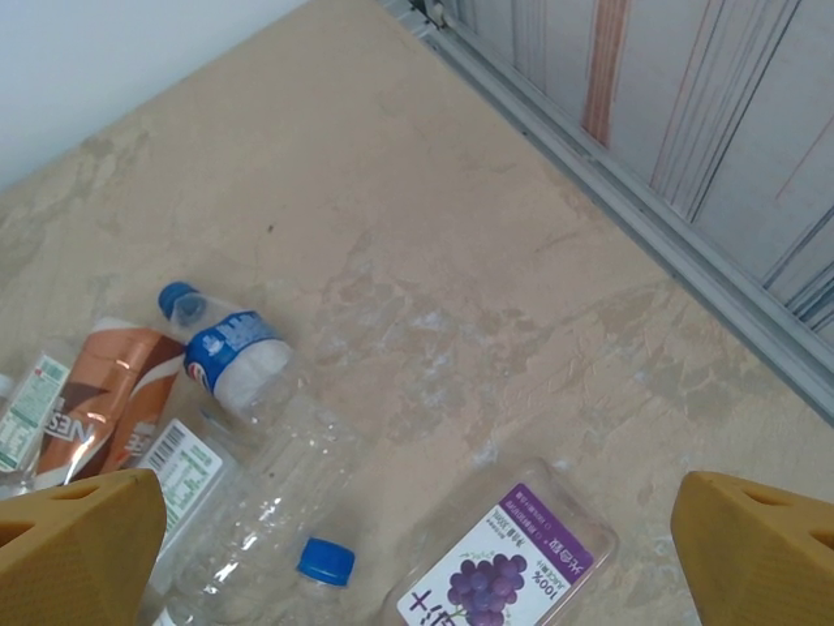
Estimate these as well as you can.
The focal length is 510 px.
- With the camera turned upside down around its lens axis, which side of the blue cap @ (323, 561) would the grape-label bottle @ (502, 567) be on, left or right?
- Left.
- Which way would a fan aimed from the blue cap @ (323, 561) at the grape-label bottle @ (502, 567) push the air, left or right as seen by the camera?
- Right.
